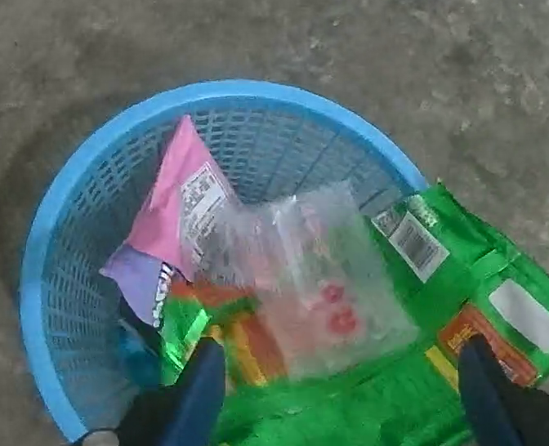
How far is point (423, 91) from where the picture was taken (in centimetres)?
60.1

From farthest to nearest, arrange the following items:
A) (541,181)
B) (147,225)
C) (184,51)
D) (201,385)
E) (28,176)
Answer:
1. (541,181)
2. (184,51)
3. (28,176)
4. (147,225)
5. (201,385)

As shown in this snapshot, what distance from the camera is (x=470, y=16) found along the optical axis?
0.673 meters

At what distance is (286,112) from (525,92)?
0.519 meters

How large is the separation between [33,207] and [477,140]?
525 mm

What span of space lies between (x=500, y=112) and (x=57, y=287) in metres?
0.597

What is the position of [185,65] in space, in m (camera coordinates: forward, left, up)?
(0.529, 0.100, 0.172)

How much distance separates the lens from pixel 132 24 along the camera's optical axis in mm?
528

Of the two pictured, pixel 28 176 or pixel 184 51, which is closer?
pixel 28 176

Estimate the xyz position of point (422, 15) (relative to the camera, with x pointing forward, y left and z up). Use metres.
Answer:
(0.644, -0.202, 0.296)

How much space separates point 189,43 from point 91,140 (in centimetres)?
31.9

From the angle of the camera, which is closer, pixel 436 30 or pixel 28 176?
pixel 28 176

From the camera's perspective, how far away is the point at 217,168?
12.29 inches

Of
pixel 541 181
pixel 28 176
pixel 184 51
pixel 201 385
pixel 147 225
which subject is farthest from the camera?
pixel 541 181

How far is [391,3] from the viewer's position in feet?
2.081

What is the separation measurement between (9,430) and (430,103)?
0.594m

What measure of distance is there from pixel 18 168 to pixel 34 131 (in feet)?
0.140

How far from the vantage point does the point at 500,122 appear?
0.623m

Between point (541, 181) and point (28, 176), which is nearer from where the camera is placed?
point (28, 176)

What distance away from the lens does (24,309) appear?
22.6cm

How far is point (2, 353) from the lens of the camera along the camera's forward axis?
404mm

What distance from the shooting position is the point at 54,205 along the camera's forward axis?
0.243 m

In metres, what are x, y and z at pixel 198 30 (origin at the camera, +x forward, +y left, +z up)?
(0.546, 0.092, 0.220)
